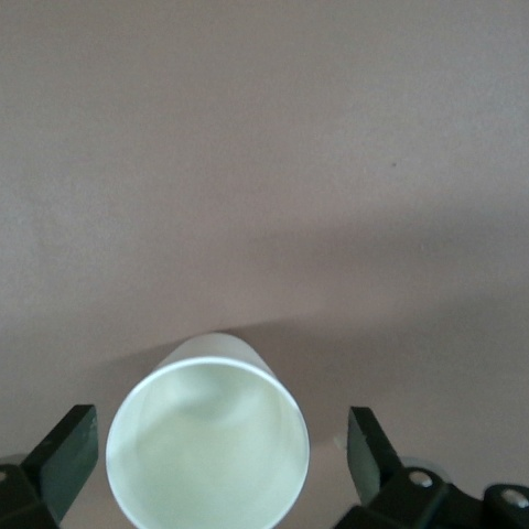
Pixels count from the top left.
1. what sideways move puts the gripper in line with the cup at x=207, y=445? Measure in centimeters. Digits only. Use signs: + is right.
-1.2
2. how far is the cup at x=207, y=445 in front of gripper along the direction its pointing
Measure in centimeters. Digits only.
5.6
